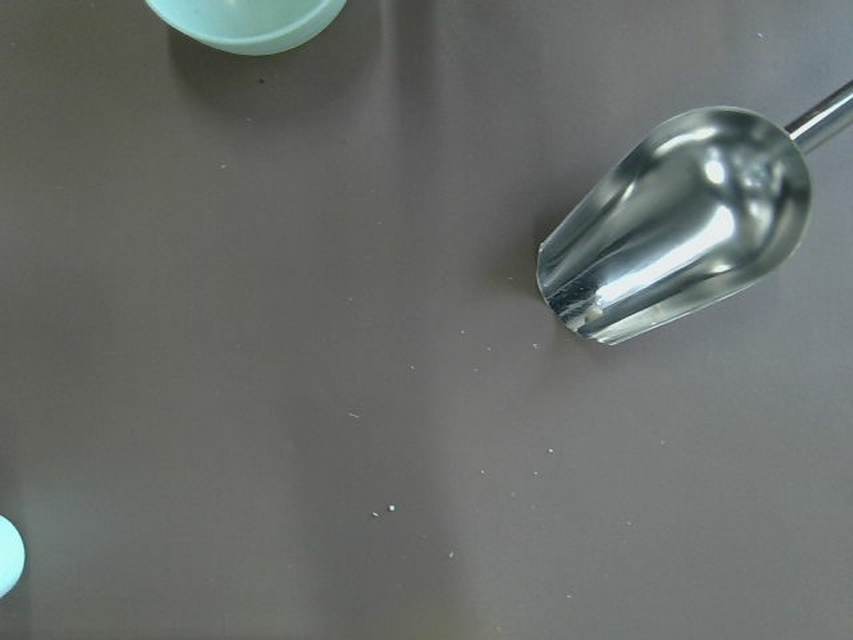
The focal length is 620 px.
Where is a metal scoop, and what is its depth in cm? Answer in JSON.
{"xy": [680, 227], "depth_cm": 33.7}
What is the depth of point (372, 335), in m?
0.376
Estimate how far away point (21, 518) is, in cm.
39.5
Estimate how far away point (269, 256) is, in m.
0.383
